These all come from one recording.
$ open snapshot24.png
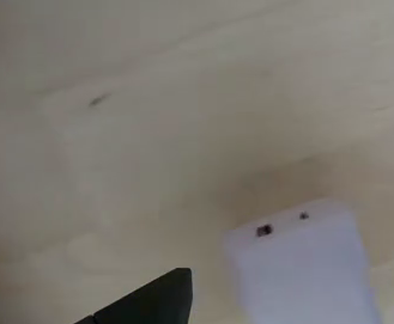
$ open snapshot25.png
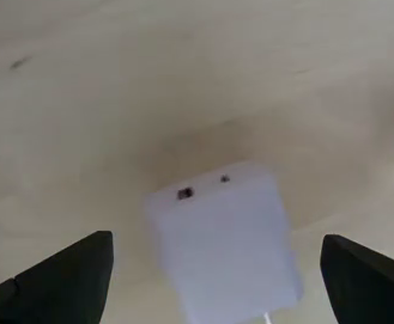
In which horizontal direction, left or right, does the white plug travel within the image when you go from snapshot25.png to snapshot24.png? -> right
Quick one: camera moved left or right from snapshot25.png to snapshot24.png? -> left
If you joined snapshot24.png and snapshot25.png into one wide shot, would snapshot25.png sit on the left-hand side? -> no
